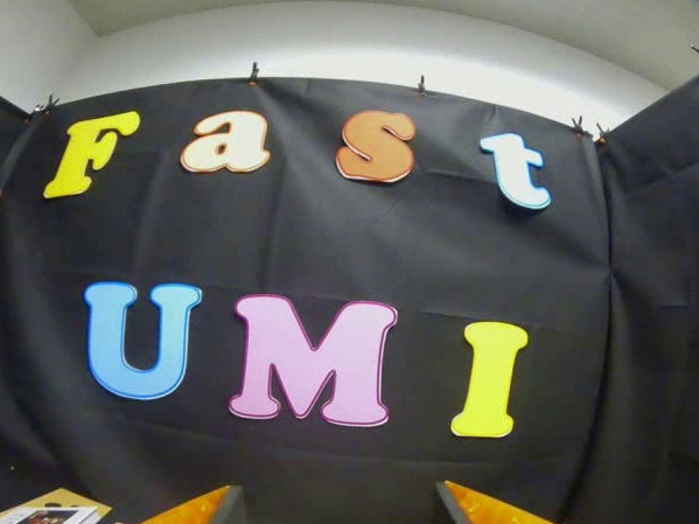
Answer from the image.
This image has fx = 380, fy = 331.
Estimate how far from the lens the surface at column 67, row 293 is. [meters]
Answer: It's about 0.850 m away.
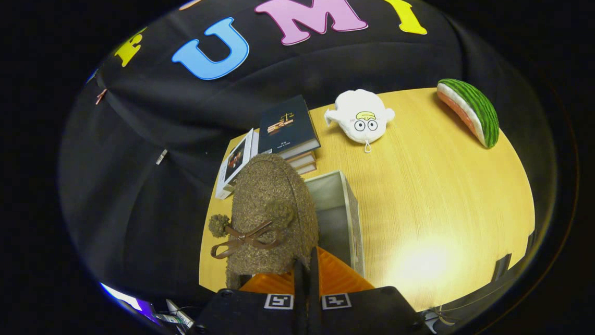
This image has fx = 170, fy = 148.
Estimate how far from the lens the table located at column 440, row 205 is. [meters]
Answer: It's about 0.276 m away.
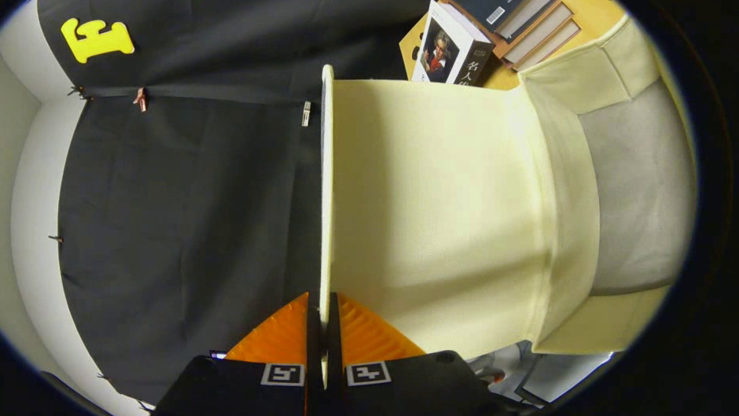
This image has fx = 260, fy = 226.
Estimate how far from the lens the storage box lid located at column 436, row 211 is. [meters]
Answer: It's about 0.187 m away.
